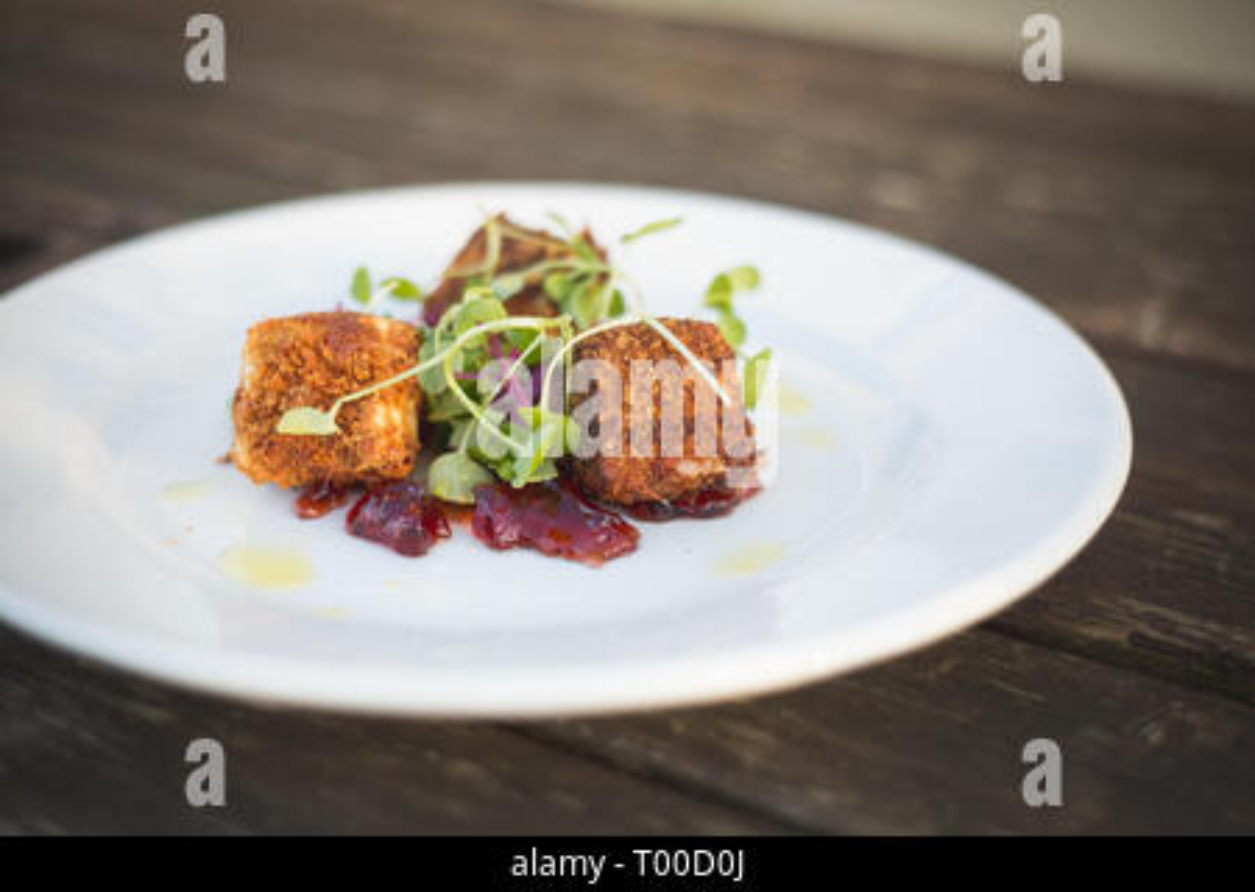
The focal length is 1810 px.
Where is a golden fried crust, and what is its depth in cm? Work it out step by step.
Location: (319, 383)
Endpoints: (235, 430), (416, 358)
Size in pixels = sqrt((416 - 235)^2 + (430 - 358)^2) = 195 px
Actual size ≈ 4.3 cm
Distance from the camera = focal length * actual size / size in pixels = 1810 * 4.3 / 195 = 39.9 cm
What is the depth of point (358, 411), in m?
0.393
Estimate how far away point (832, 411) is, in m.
0.425
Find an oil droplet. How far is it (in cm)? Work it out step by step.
Location: (266, 567)
Endpoints: (218, 561), (310, 572)
Size in pixels = sqrt((310 - 218)^2 + (572 - 561)^2) = 93 px
Actual size ≈ 1.9 cm
Distance from the camera = focal length * actual size / size in pixels = 1810 * 1.9 / 93 = 37.0 cm
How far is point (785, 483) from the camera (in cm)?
39.9
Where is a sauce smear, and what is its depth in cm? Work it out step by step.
Location: (550, 522)
Endpoints: (475, 505), (637, 539)
Size in pixels = sqrt((637 - 475)^2 + (539 - 505)^2) = 166 px
Actual size ≈ 3.4 cm
Distance from the camera = focal length * actual size / size in pixels = 1810 * 3.4 / 166 = 37.1 cm
